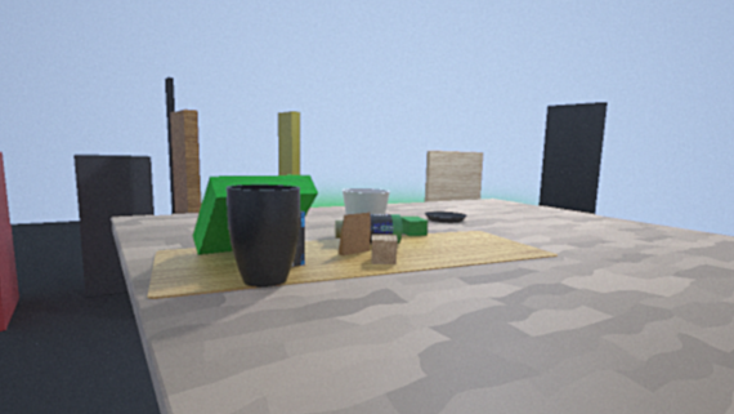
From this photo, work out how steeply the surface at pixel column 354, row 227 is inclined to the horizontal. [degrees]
90 deg.

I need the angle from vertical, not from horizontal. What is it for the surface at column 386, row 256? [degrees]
0 deg.

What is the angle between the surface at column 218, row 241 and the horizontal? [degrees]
45 deg.

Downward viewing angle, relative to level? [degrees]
8 deg.

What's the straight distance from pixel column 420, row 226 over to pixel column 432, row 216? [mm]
173 mm.

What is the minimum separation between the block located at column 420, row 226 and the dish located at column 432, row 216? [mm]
115 mm.

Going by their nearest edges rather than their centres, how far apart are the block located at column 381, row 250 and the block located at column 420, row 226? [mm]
165 mm.

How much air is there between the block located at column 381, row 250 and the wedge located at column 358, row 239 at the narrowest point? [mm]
35 mm.

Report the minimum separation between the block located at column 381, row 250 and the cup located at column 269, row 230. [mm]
112 mm.

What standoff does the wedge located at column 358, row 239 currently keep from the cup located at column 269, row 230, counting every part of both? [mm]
111 mm.

